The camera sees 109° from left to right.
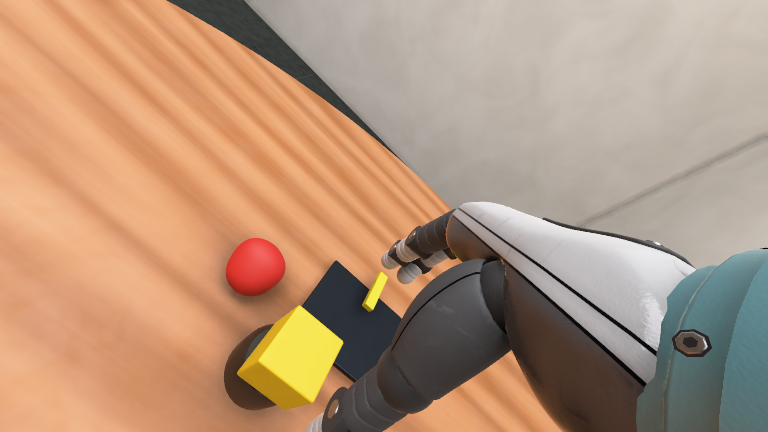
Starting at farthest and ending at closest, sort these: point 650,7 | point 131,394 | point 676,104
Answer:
point 676,104 > point 650,7 > point 131,394

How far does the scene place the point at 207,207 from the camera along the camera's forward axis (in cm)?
31.2

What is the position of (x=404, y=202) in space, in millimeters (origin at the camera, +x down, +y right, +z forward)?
(-28, 43, 583)

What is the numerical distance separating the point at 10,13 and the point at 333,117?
0.409m

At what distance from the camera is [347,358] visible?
1.030 ft

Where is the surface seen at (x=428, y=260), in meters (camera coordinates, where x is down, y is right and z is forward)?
(0.032, 0.032, 0.197)

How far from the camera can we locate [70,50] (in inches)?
12.14

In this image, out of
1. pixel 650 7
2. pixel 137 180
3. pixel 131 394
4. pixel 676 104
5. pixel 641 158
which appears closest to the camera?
pixel 131 394

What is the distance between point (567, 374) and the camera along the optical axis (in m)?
0.054

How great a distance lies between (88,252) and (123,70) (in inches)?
9.58

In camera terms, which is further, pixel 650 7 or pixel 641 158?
pixel 641 158

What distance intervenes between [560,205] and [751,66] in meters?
1.154

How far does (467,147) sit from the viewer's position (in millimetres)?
2183

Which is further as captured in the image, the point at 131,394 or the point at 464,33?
the point at 464,33

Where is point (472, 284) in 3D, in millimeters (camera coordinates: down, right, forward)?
(20, 26, 80)

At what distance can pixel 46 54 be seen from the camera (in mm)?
290

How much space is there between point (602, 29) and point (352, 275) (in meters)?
2.118

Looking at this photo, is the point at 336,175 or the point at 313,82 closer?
the point at 336,175

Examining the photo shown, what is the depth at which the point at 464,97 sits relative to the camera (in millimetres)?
2008

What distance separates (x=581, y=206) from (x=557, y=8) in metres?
1.347

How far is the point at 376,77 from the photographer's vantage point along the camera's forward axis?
7.008ft

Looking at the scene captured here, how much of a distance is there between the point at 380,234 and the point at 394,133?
1.980m

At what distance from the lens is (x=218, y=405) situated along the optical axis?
0.230 m
